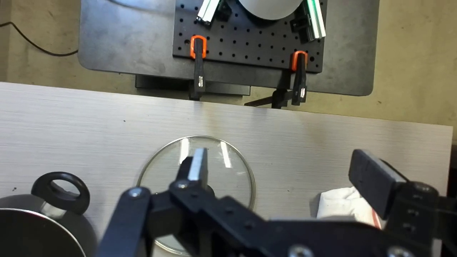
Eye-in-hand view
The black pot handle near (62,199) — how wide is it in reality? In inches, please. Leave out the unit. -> 2.1
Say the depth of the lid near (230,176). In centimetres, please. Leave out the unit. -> 56.4
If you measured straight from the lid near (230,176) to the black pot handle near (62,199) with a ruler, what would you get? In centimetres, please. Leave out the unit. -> 30.6
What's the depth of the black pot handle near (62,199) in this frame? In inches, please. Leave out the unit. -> 15.7
